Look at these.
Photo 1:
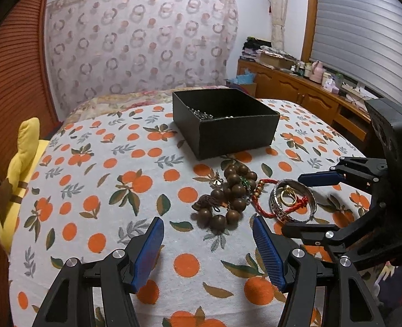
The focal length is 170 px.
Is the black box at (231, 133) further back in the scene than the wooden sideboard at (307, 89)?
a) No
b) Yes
a
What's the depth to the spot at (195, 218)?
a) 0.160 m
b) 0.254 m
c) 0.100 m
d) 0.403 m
a
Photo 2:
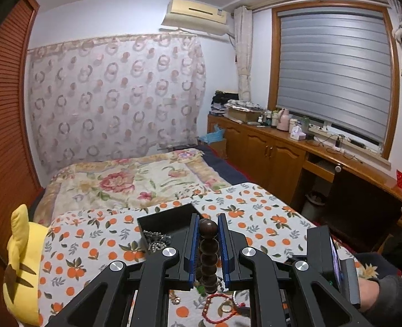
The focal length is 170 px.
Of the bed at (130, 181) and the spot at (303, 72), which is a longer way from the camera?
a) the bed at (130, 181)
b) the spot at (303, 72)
b
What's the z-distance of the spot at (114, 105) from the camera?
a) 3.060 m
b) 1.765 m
b
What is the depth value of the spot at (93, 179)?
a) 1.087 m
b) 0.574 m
a
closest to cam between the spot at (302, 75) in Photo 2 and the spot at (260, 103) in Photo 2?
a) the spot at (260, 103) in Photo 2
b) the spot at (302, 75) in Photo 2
b
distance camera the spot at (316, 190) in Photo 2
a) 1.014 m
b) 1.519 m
b
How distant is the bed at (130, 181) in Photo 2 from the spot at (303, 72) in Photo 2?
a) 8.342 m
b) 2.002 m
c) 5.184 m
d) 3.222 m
b
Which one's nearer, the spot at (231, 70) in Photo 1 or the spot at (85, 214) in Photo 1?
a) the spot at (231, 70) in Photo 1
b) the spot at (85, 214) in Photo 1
b
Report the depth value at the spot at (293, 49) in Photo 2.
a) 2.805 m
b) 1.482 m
b
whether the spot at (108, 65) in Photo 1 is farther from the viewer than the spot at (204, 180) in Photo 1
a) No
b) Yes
b
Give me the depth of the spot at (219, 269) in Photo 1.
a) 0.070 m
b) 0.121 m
b
